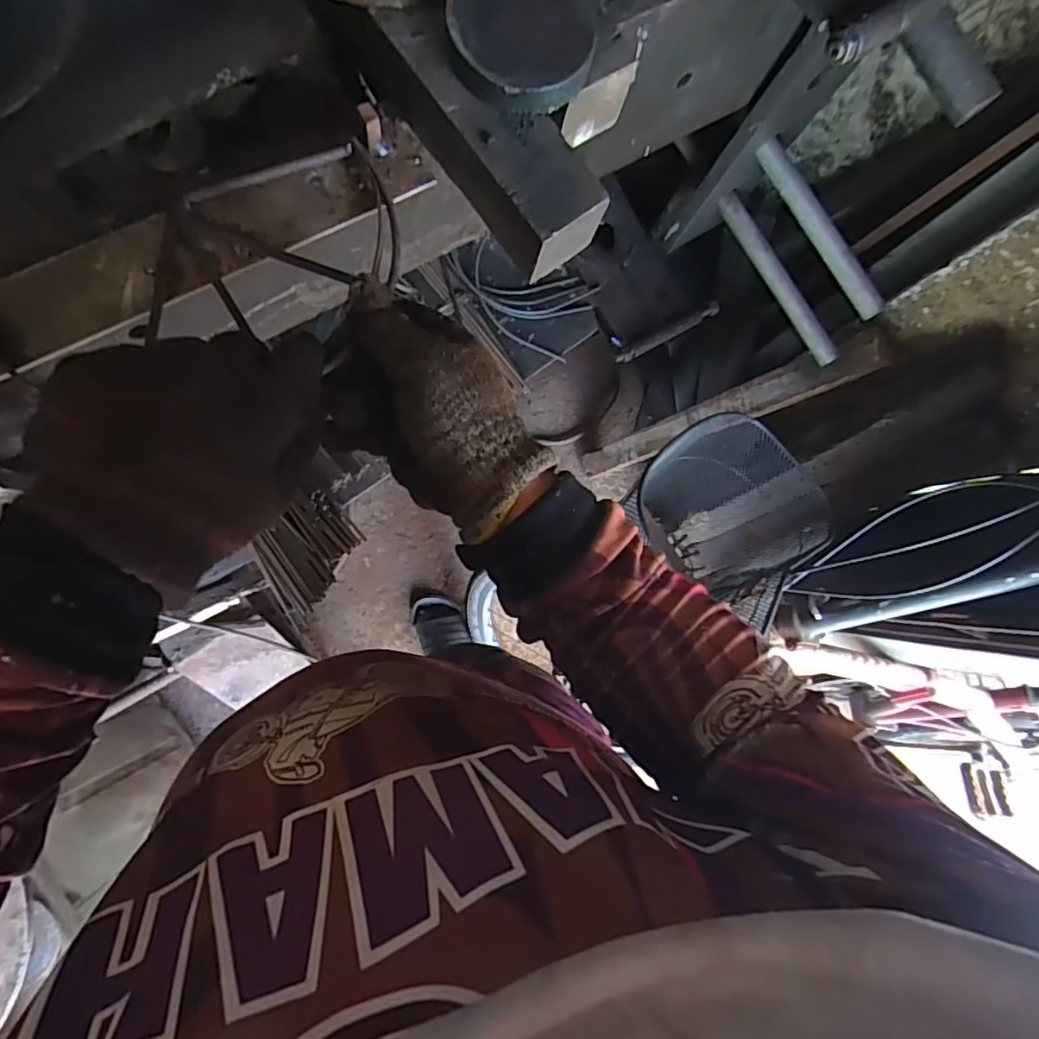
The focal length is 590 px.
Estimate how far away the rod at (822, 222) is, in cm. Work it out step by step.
Opposite edges: (763, 143), (876, 316)
True span: about 23.4 cm
Span in pixels = sqrt((876 - 763)^2 + (316 - 143)^2) = 207 px
Distance = focal length * true span / span in pixels = 590 * 23.4 / 207 = 66.7 cm
